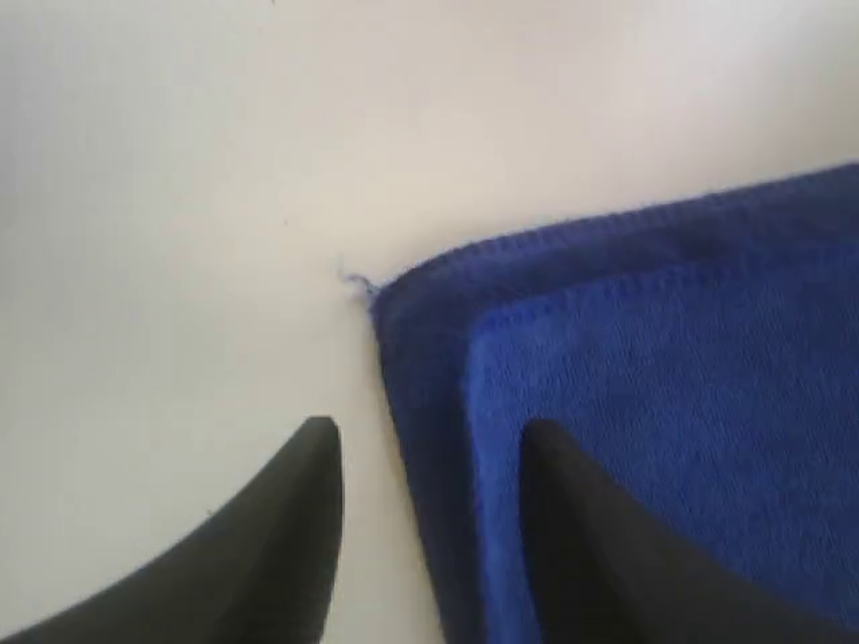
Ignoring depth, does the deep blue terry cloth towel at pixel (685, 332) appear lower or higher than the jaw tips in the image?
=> higher
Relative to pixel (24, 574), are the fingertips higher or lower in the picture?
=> higher
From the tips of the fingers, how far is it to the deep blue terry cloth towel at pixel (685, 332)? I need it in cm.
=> 11
